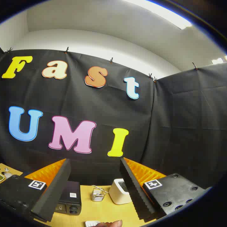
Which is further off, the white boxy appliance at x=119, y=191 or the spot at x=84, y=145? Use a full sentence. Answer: Of the white boxy appliance at x=119, y=191 and the spot at x=84, y=145, the one sitting further away is the spot at x=84, y=145.
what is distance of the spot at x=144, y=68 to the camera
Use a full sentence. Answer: In camera coordinates, the spot at x=144, y=68 has a depth of 1349 mm.
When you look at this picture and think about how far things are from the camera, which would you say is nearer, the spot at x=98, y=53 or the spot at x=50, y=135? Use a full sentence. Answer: The nearer to the camera, of the spot at x=98, y=53 and the spot at x=50, y=135, is the spot at x=50, y=135.
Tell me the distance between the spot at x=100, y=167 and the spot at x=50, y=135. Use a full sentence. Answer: A straight line from the spot at x=100, y=167 to the spot at x=50, y=135 would be 521 mm long.
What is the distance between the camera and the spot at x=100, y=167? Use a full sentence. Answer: Looking through the camera, the spot at x=100, y=167 is about 765 mm away.
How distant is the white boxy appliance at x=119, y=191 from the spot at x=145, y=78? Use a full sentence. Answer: The straight-line distance between the spot at x=145, y=78 and the white boxy appliance at x=119, y=191 is 1374 mm.
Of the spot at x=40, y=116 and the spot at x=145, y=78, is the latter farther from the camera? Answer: Yes
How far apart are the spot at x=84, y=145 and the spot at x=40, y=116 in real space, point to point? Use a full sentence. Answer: The spot at x=84, y=145 and the spot at x=40, y=116 are 443 mm apart.
